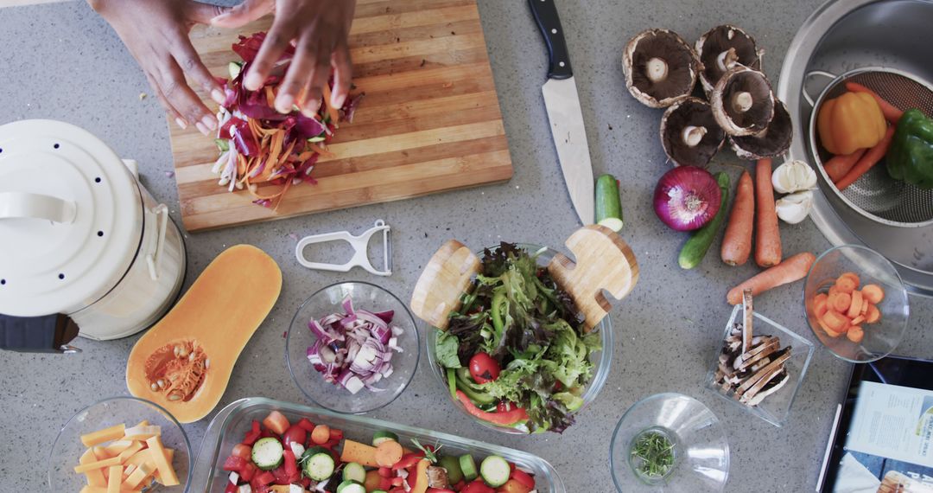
Say the depth of the glass bowl of chopped red onion seen at [352, 348]. [centimeters] Round it. Tell me briefly. -> About 104 centimetres.
Tell me the distance from the viewpoint to the square glass container seen at [792, 365]. [centimeters] Round it. Tell me briefly. -> About 110 centimetres.
how far away is the point at [24, 368] from the camera in this shot
[centimeters] Round it. Tell me briefly. -> Maybe 104 centimetres.
What is the depth value of the glass bowl of salad greens seen at [520, 348]? [centimeters] Round it. Tell me briefly. -> About 96 centimetres from the camera.
Compute the norm of the vector from the glass bowl of sliced carrot seen at [855, 304] to the glass bowl of chopped red onion seen at [352, 348]. [centimeters] Round it. Answer in a sentence. -> It comes to 62 centimetres.
